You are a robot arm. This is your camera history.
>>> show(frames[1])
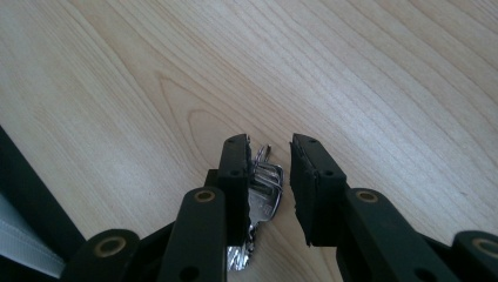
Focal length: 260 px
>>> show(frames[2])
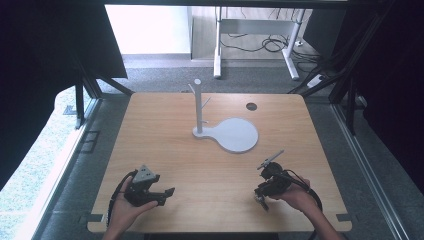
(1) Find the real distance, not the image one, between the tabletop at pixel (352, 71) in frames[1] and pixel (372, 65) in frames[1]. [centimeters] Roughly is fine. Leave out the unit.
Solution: 1
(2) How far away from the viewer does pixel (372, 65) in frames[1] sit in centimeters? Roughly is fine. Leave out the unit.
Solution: 13
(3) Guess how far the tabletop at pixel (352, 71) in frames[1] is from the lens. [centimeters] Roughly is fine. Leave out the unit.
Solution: 13
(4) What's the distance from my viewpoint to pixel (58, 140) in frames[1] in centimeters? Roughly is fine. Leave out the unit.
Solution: 16
